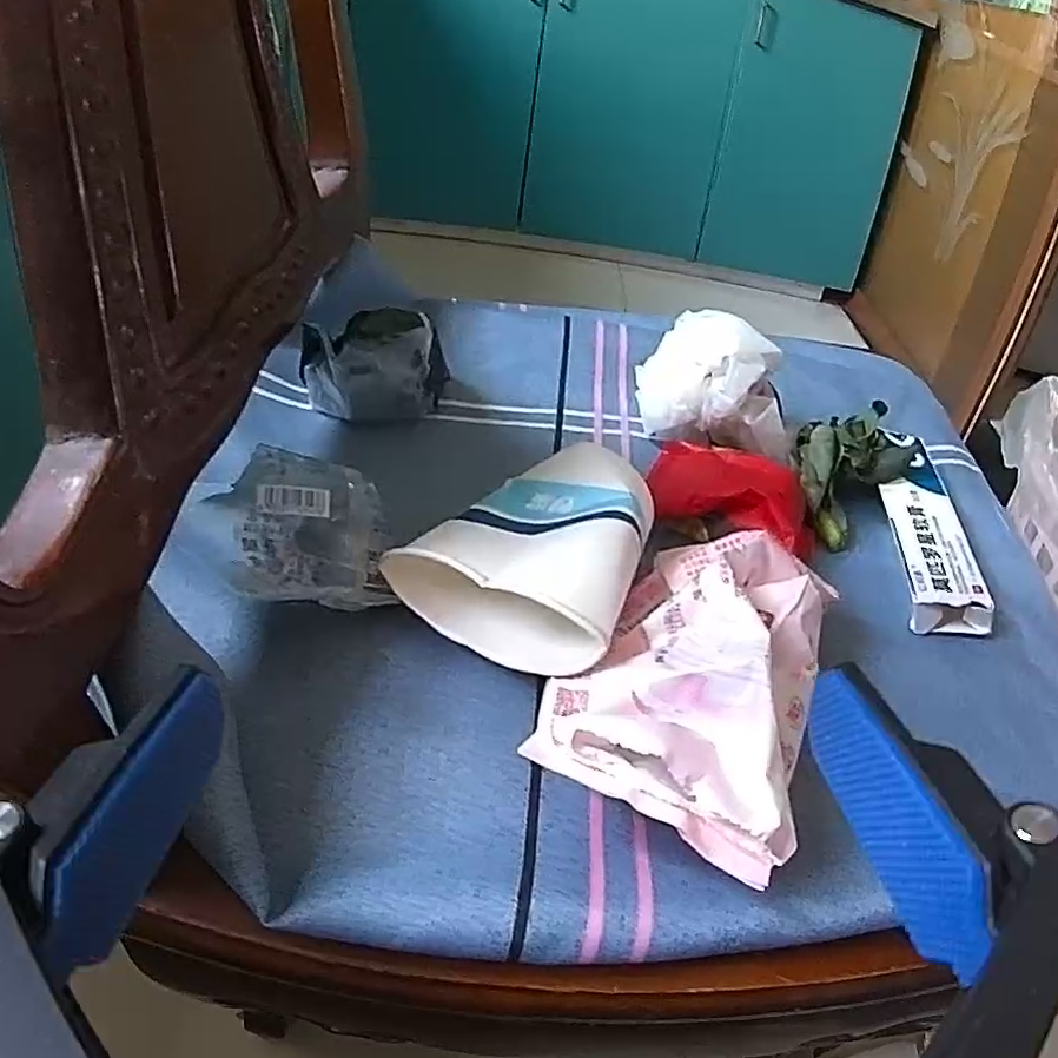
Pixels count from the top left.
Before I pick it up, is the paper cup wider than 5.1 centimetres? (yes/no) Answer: Yes
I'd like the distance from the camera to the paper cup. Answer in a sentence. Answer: The distance between the lens and the paper cup is 22.5 centimetres.
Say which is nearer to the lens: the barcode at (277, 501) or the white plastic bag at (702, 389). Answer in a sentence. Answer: Of the barcode at (277, 501) and the white plastic bag at (702, 389), the one in front from the camera's view is the barcode.
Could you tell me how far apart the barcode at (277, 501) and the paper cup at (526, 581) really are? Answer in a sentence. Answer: distance from the barcode at (277, 501) to the paper cup at (526, 581) is roughly 8.7 centimetres
